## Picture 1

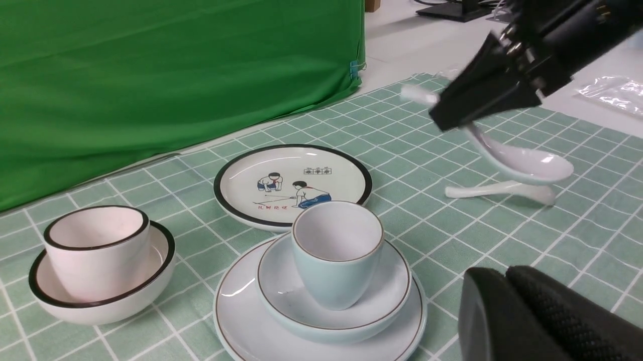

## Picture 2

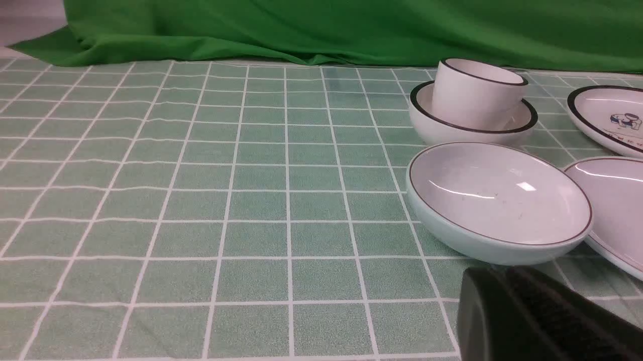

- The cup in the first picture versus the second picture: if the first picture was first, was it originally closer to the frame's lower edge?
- yes
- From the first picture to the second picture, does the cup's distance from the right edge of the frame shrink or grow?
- shrink
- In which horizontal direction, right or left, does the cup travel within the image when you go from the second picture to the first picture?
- left
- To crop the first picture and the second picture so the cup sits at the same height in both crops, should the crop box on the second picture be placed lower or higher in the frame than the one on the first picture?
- higher
